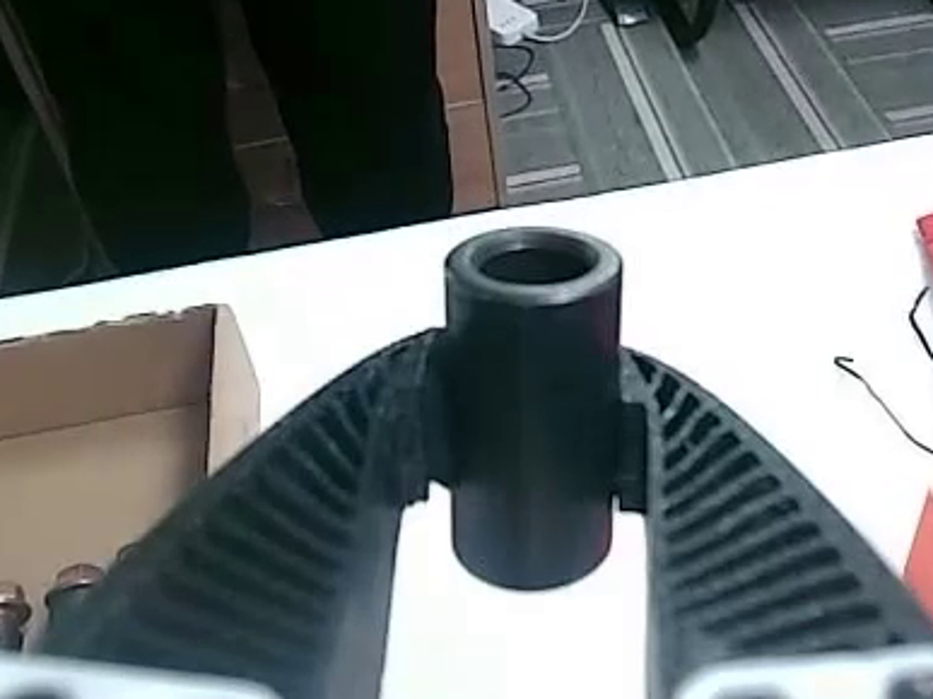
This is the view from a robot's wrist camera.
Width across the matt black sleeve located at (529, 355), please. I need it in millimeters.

21

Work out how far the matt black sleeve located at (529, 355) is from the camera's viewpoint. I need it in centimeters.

12.7

